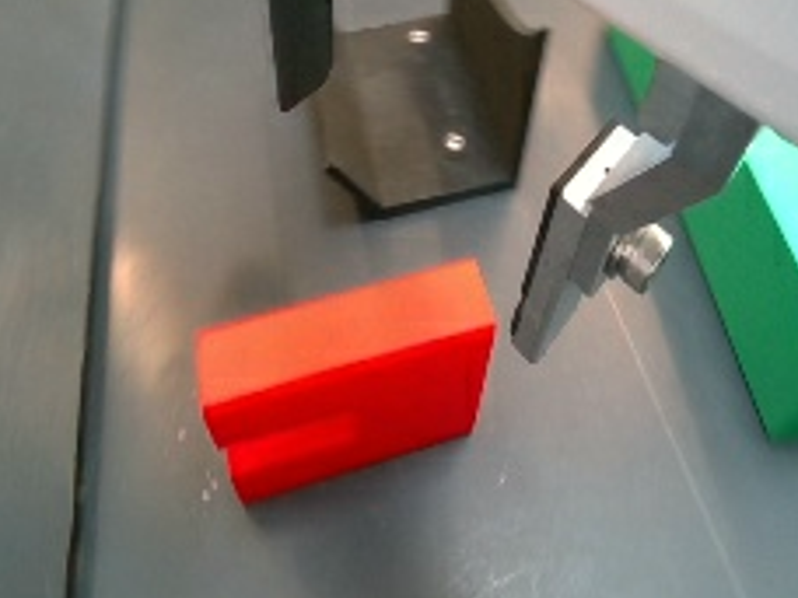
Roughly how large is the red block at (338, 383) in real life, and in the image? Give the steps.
Real size ≈ 9.8 cm
Edge pixels: (209, 421), (492, 340)
Apparent size = √((492 - 209)² + (421 - 340)²) = 294 px
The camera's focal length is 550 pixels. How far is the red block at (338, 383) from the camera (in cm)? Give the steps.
Distance = focal length · real size / apparent size = 550 · 9.8 / 294 = 18.3 cm
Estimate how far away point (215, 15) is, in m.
0.380
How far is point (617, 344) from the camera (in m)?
0.256
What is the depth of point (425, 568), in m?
0.213
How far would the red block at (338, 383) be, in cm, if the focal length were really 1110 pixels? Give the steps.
Distance = focal length · real size / apparent size = 1110 · 9.8 / 294 = 37.0 cm
